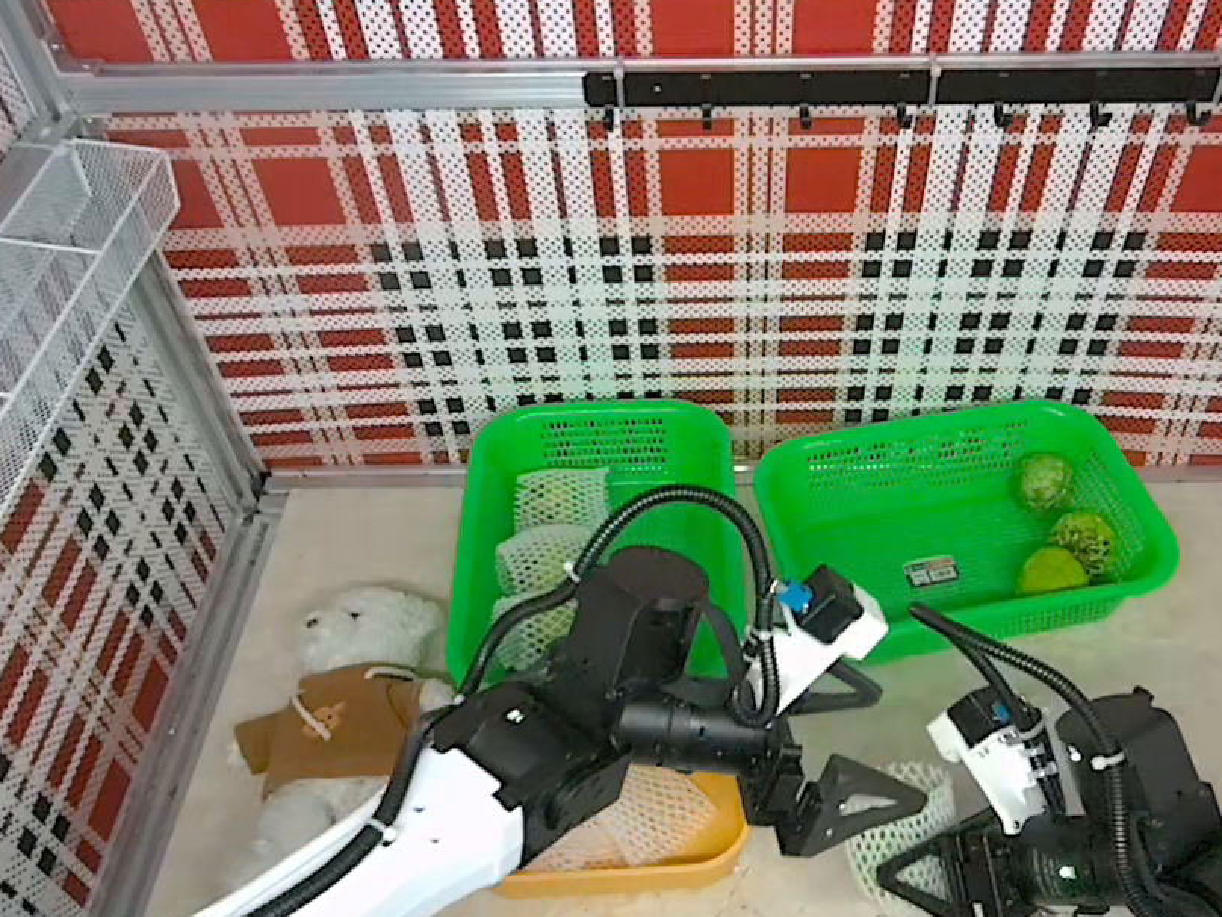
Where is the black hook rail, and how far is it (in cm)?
(903, 90), 90.0 cm
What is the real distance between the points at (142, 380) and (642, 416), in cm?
49.2
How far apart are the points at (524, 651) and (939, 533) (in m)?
0.621
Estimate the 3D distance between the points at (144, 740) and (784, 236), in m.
0.784
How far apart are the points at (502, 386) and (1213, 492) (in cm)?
80.4
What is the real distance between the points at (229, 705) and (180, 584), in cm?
17.8
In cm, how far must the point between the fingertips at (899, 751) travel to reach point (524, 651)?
24.2
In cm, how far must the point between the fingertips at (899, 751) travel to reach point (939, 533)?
48.2
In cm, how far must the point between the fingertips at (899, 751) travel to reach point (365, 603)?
56.8
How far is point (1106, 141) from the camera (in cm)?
98.8
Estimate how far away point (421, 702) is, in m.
0.934
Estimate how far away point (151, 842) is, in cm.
97.8
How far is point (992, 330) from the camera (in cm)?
115.9
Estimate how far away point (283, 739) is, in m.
0.950
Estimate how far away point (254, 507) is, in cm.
125.0
